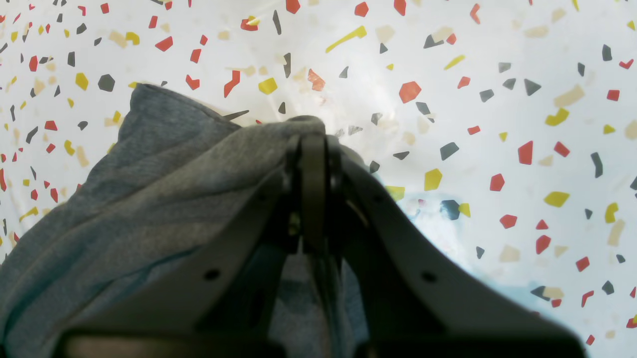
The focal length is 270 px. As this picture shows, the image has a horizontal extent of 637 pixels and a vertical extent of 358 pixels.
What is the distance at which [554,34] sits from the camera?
0.534ft

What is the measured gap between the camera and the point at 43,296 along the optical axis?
0.612 ft

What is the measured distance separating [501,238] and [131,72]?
11.36 inches

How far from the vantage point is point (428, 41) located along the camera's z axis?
0.570 feet

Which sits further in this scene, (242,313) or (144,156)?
(144,156)

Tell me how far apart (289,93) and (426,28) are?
97 mm

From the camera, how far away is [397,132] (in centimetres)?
18.0

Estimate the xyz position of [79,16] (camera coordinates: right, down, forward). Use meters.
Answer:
(-0.190, -0.129, 0.212)

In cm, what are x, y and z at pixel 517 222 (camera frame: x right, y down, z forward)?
(12.6, 2.7, 17.2)

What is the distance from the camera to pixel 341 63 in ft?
0.600

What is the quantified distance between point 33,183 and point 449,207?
13.02 inches

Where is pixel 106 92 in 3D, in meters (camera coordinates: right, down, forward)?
(-0.166, -0.068, 0.211)

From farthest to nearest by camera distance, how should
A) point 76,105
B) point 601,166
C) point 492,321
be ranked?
point 76,105, point 601,166, point 492,321

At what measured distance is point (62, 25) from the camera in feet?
0.705

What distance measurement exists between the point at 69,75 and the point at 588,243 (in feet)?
1.281

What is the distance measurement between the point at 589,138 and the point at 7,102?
1.434ft

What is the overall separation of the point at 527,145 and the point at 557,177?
2.6 centimetres

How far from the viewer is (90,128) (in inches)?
8.47

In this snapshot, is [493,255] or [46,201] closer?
[493,255]

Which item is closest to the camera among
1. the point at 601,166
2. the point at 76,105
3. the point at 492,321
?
the point at 492,321

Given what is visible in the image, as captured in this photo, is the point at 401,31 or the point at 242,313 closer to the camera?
the point at 242,313

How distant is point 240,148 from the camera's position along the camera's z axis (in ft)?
0.515

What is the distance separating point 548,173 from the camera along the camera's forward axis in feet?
0.551
